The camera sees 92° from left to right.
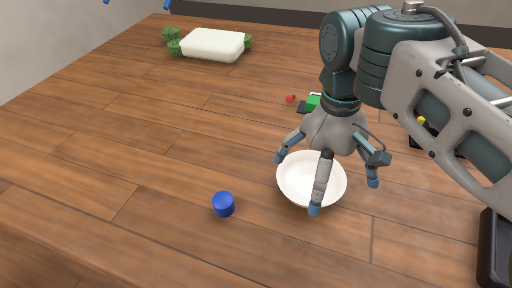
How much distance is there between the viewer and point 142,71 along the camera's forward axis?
3.753 ft

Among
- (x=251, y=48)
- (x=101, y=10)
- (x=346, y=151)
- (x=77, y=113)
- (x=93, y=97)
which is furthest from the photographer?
(x=101, y=10)

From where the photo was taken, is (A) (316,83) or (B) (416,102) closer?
(B) (416,102)

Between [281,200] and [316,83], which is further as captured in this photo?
[316,83]

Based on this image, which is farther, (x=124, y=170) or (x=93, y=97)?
(x=93, y=97)

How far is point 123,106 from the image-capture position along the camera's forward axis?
97.0 cm

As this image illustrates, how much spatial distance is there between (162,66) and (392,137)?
3.344 ft

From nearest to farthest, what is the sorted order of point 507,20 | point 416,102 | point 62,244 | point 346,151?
point 416,102, point 346,151, point 62,244, point 507,20

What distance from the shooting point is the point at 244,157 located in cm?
76.5

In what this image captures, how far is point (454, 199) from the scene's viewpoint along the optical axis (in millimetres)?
637

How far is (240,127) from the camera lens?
2.814ft

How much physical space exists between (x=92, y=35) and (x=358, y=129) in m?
3.15

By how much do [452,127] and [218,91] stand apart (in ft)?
2.99

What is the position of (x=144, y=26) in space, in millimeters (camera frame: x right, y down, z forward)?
(-681, -717, 1503)

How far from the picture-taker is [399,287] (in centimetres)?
51.0

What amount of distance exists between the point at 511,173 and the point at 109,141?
3.127ft

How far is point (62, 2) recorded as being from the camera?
7.511 feet

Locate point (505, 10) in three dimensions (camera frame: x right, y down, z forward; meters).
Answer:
(2.931, -1.568, 2.891)

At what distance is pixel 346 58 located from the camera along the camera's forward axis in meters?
0.28

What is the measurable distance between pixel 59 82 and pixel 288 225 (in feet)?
3.91

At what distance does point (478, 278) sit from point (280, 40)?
118.3 cm

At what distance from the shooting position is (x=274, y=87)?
1009 millimetres

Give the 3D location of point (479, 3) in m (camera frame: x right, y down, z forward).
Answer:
(2.659, -1.671, 2.928)
